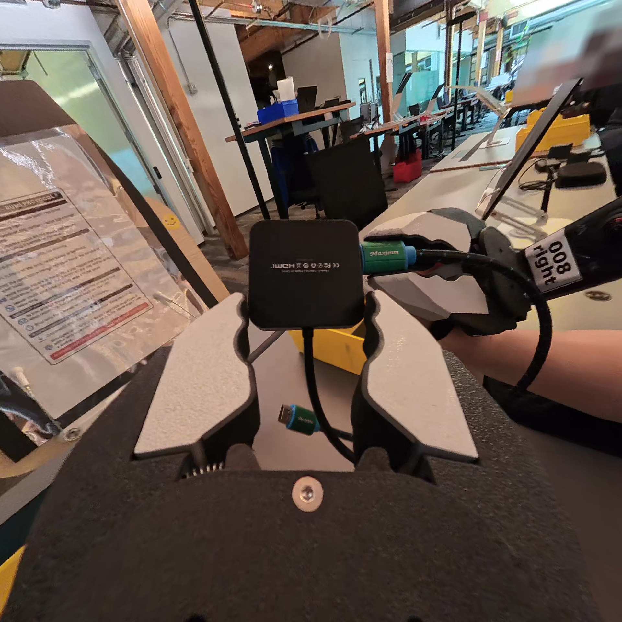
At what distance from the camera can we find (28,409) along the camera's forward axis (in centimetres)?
28.7

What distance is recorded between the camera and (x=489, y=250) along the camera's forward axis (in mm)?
192

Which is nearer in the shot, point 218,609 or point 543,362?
point 218,609

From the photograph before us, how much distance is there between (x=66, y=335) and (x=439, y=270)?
0.409 metres

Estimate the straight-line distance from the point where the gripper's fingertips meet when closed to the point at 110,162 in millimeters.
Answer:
417

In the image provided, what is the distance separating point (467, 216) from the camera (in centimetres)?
19.6

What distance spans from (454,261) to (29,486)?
0.673 meters

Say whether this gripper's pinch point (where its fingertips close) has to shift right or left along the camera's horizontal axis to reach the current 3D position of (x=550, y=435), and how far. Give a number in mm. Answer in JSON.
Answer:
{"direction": "right", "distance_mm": 287}

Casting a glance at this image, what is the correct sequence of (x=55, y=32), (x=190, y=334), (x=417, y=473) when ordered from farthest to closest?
(x=55, y=32)
(x=190, y=334)
(x=417, y=473)

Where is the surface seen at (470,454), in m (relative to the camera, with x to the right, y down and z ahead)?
(0.037, 0.033, 0.060)

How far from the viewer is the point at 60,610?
3.7 centimetres

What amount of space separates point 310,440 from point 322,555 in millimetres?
363

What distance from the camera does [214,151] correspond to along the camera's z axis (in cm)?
469.5

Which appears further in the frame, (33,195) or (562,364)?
(33,195)

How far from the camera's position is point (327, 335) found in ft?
1.382

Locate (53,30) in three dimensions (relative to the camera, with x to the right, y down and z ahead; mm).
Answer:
(-2558, -2783, 2591)

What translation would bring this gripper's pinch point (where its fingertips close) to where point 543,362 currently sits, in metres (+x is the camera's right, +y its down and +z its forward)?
(0.168, 0.045, 0.043)

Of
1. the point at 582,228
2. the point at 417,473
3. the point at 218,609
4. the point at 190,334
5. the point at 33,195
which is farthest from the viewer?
the point at 33,195

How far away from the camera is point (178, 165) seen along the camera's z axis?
4156mm

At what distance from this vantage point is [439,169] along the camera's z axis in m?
1.635

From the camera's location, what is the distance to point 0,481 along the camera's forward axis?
134.8 centimetres

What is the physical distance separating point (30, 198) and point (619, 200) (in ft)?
1.757

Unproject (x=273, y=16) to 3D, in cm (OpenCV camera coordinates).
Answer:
(-66.0, -524.0, 464.6)

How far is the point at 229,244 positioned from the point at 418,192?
2342mm

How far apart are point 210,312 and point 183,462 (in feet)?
0.199

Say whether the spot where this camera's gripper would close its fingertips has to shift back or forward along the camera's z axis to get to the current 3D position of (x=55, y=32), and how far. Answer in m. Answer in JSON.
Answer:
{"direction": "forward", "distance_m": 2.466}

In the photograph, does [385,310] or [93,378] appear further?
[93,378]
